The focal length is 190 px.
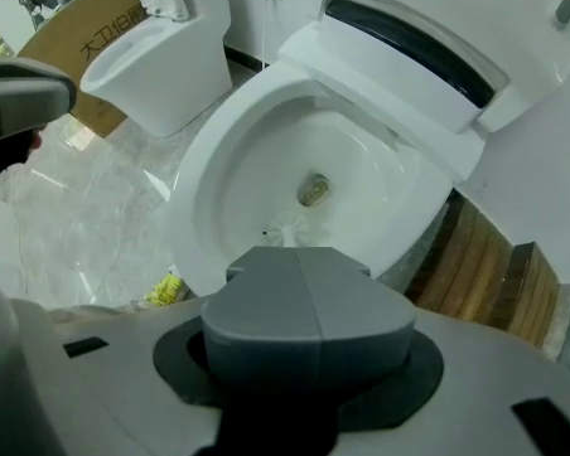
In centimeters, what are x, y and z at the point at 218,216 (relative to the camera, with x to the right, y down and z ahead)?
(-11.3, -1.9, 31.9)

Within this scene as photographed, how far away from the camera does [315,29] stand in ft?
0.787

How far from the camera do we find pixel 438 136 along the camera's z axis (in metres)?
0.217

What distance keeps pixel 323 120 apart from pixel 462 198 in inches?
24.41

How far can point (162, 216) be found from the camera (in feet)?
2.247

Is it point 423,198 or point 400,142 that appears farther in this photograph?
point 400,142

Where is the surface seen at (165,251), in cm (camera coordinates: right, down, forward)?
(-44.3, 9.6, 66.3)

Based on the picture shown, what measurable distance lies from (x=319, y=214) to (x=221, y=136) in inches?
11.59

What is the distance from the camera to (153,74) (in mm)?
445

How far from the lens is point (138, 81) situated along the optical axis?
0.426 meters

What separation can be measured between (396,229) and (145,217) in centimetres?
84.8

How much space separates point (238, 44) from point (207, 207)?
929 millimetres

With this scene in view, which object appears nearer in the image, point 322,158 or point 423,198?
point 423,198

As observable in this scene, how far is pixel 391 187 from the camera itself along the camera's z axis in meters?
0.325

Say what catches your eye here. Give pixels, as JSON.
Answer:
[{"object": "cardboard box", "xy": [81, 35]}]

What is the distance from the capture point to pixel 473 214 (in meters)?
0.517

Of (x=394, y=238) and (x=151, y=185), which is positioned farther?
(x=151, y=185)

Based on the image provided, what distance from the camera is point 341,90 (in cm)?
26.2
